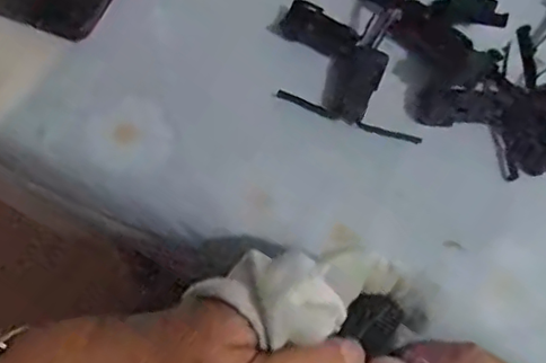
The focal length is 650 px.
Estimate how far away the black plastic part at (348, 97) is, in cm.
37.8
